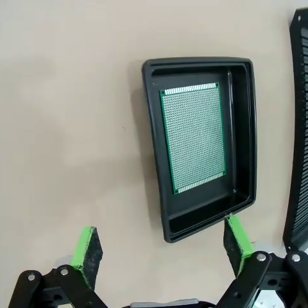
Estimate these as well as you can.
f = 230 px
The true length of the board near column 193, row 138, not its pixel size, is 114 millimetres.
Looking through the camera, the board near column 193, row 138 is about 254 millimetres away.
